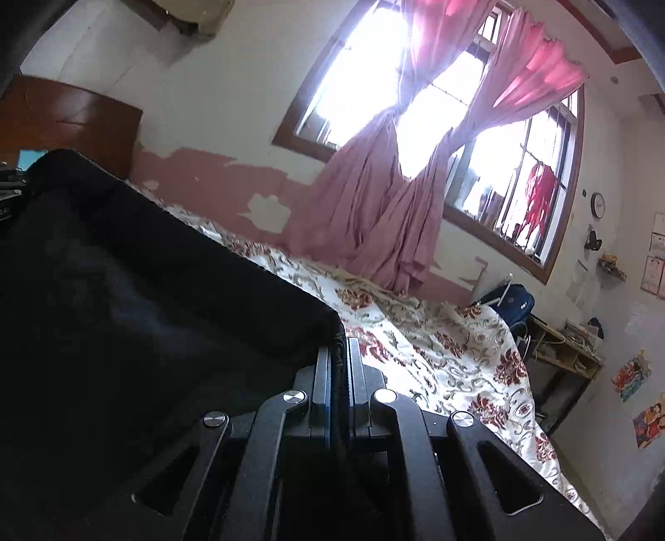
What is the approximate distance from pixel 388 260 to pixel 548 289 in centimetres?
118.0

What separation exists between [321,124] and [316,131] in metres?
0.048

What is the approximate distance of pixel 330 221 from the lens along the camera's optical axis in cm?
110.5

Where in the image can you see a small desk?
[560,350]

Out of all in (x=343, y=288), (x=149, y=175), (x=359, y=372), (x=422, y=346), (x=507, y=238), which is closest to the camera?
(x=359, y=372)

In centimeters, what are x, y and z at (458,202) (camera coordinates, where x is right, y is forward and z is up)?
(65.0, 118.2, 41.4)

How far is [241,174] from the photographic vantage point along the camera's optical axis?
1.101 meters

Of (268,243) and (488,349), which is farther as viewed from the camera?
(268,243)

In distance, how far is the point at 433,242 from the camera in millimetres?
1126

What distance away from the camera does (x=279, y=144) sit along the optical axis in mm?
1065

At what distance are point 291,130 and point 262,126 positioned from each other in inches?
5.93

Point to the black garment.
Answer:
[145,300]

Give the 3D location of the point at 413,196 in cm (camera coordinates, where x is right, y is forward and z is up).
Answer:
(36.1, 108.7, 39.0)

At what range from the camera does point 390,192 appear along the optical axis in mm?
1098

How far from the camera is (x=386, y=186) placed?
1.085m

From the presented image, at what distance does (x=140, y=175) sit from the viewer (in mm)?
1067

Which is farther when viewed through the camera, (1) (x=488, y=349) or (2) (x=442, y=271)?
(2) (x=442, y=271)

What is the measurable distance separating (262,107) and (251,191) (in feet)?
1.434

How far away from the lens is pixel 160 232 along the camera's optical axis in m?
0.159
